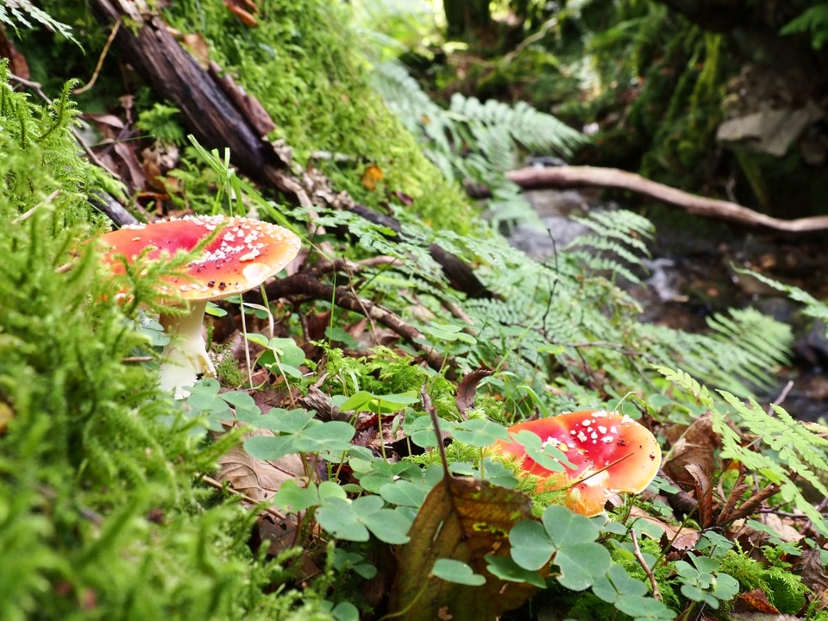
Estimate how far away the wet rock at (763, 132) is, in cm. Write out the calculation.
Opposite edges: (717, 132), (822, 117)
Real size ≈ 24.5 cm
Apparent size = sqrt((822 - 717)^2 + (132 - 117)^2) = 106 px
Focal length ≈ 1100 px
Depth = focal length * real size / apparent size = 1100 * 24.5 / 106 = 254.2 cm
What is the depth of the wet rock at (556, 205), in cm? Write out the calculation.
Opposite edges: (529, 203), (588, 201)
Real size ≈ 15.6 cm
Apparent size = sqrt((588 - 529)^2 + (203 - 201)^2) = 59 px
Depth = focal length * real size / apparent size = 1100 * 15.6 / 59 = 290.8 cm
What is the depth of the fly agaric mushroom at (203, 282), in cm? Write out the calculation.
Opposite edges: (98, 240), (301, 241)
Real size ≈ 9.5 cm
Apparent size = sqrt((301 - 98)^2 + (241 - 240)^2) = 203 px
Depth = focal length * real size / apparent size = 1100 * 9.5 / 203 = 51.5 cm
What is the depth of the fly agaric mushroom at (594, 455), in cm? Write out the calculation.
Opposite edges: (493, 450), (661, 450)
Real size ≈ 8.3 cm
Apparent size = 661 - 493 = 168 px
Depth = focal length * real size / apparent size = 1100 * 8.3 / 168 = 54.3 cm
